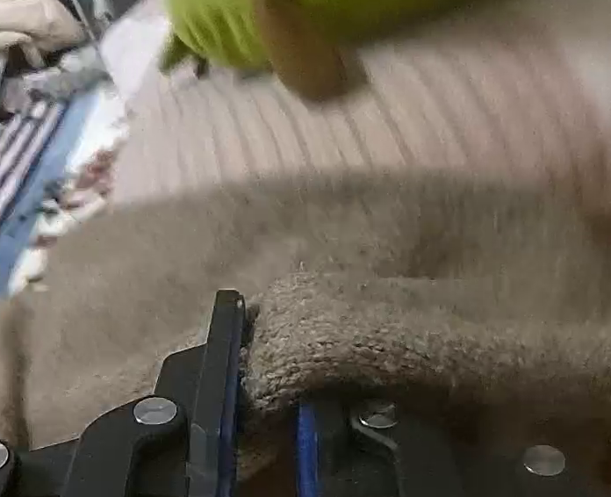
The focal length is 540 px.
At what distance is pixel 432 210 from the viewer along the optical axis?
0.182m

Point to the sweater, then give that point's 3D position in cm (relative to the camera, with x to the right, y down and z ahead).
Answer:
(357, 349), at (0.9, 1.8, 9.3)

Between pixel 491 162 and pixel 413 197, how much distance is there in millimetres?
33

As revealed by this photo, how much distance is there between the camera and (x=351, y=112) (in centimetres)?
22.1

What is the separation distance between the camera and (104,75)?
43.98 inches

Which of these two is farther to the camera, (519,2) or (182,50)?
(182,50)

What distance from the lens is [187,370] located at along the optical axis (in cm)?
9.6

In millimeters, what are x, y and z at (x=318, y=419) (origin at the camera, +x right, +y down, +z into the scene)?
(2, 28, 85)

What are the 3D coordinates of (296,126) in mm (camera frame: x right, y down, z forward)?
(-4, -54, 238)

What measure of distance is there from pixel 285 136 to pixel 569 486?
0.198 metres

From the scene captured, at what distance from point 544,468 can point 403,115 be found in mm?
162

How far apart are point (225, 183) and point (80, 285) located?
0.082 metres

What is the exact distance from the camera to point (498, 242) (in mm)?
176

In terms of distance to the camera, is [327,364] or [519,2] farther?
[519,2]

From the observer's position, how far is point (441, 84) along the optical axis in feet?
0.673

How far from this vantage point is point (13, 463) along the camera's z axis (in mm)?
67

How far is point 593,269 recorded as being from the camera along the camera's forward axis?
170mm

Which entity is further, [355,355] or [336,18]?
[336,18]
